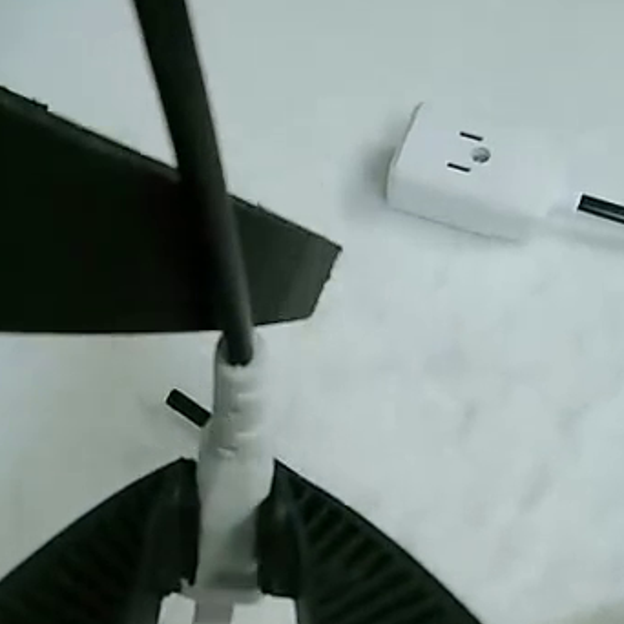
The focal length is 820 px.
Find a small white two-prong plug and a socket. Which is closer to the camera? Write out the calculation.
Small white two-prong plug: pixel (228, 431), depth ~ 12.6 cm
Socket: pixel (469, 166), depth ~ 25.7 cm
Comparison: 12.6 < 25.7
Closer: small white two-prong plug
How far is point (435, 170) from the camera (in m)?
0.257
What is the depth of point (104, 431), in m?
0.252
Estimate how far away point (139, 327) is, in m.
0.102
